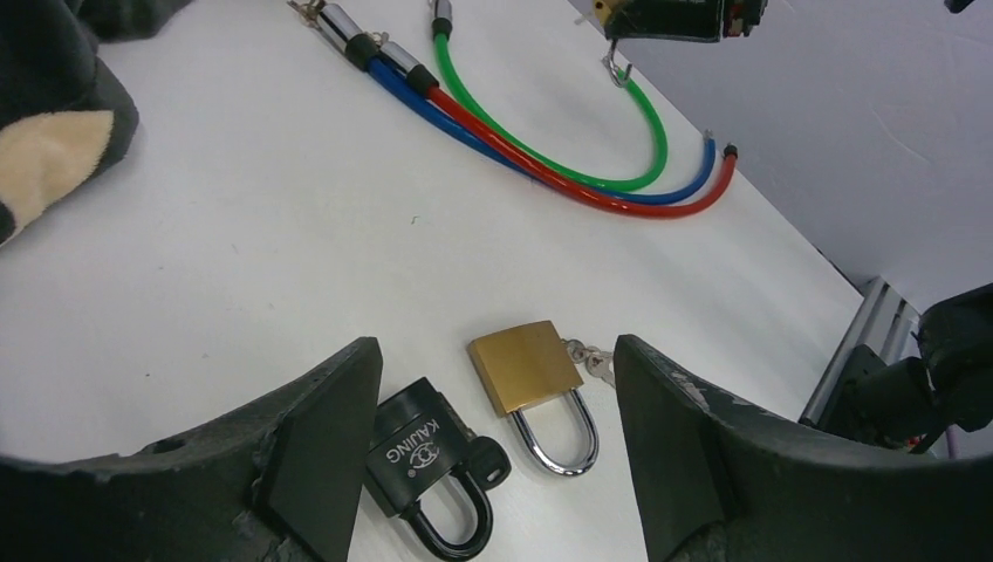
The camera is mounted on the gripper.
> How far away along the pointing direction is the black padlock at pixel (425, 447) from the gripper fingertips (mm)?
16 mm.
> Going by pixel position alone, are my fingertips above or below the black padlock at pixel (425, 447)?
Above.
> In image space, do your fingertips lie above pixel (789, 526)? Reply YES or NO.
YES.
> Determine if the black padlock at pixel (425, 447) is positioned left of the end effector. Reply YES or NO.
YES.
